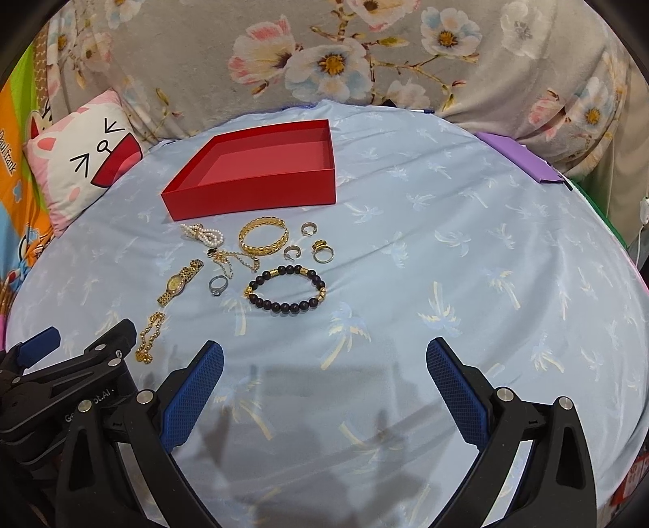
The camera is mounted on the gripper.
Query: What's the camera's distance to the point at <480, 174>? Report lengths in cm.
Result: 37.8
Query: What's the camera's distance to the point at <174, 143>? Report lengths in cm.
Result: 53.5
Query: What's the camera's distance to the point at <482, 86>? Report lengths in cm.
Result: 43.2
